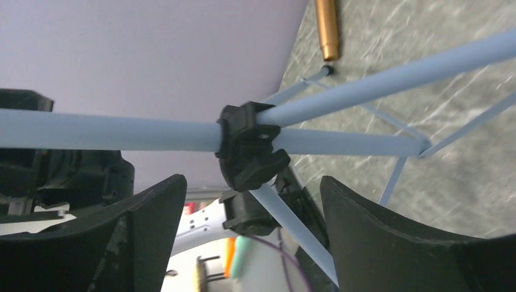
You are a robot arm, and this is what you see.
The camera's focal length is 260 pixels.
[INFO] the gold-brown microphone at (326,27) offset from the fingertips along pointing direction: 341 mm
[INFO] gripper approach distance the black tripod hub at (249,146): 20 mm
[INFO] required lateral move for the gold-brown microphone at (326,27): Right
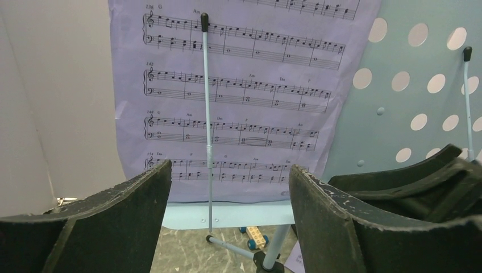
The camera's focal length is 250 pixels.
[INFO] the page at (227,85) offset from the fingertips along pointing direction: 90 mm
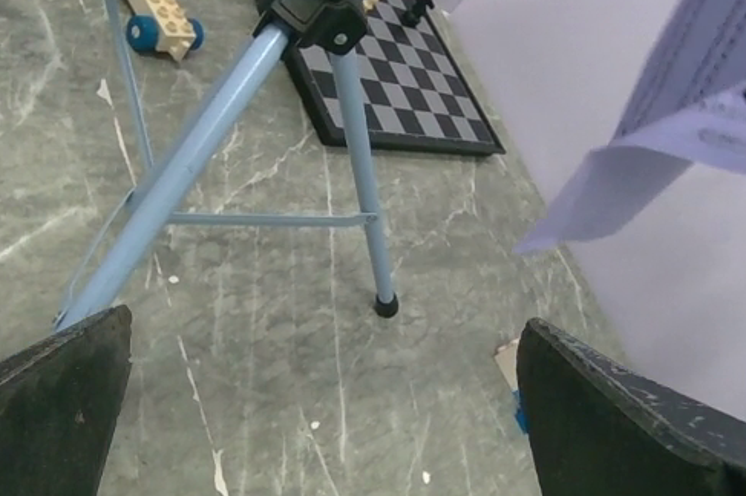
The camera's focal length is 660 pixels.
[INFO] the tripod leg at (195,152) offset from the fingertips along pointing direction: 123 mm
